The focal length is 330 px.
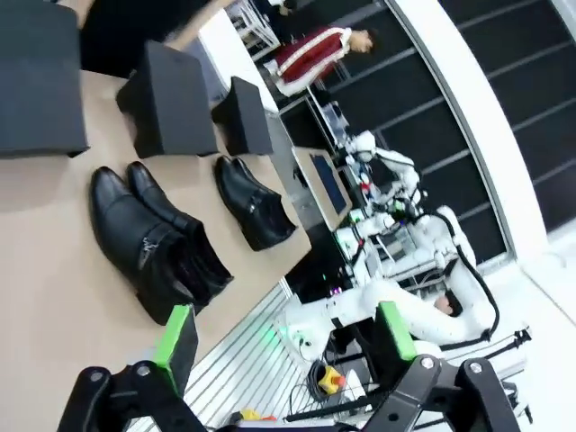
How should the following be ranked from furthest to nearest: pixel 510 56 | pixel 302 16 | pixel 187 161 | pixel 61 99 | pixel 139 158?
pixel 302 16, pixel 510 56, pixel 187 161, pixel 139 158, pixel 61 99

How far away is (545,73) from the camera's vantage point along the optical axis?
3049 millimetres

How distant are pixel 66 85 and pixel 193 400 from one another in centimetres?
63.5

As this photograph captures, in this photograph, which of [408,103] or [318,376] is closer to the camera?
[318,376]

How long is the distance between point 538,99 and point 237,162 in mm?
4428

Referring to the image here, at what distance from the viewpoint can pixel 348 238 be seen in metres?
2.157

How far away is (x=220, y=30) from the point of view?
141.7cm

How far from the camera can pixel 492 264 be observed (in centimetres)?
400.4

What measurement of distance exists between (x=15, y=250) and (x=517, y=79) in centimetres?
485.9

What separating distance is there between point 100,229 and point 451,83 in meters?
4.415

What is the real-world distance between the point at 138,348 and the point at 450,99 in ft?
14.976

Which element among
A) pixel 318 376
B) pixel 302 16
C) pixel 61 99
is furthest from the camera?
pixel 302 16

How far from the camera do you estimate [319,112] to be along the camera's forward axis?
4.296 meters

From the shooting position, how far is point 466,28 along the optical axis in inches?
131.32

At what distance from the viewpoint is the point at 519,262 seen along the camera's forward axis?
12.043 ft

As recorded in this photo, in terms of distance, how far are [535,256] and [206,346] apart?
4.648 metres

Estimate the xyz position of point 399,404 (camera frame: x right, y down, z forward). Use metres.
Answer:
(0.032, 0.052, 0.079)

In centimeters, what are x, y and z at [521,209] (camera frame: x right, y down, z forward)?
(311.2, -15.7, 356.6)

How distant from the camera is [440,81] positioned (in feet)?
12.487

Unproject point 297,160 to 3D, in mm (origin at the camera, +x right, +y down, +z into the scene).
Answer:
(66, -409, 2188)

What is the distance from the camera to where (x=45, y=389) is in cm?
26.0

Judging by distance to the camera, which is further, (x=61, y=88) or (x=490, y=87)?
(x=490, y=87)

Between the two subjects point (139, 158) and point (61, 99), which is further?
point (139, 158)
